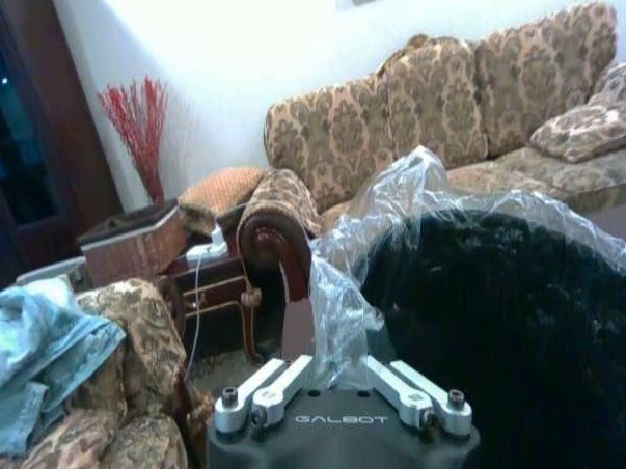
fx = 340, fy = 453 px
Pick the nearer of pixel (568, 97) and the black trash bin at (496, 329).

the black trash bin at (496, 329)

Range to pixel (109, 154)? Write numbers in words.

two hundred thirty-eight centimetres

Which is more close to camera, pixel (264, 103) or pixel (182, 258)?

pixel (182, 258)

How far does pixel (182, 258) sit from the black trash bin at (496, 329)? Write numbers in words.

one hundred seventy-four centimetres

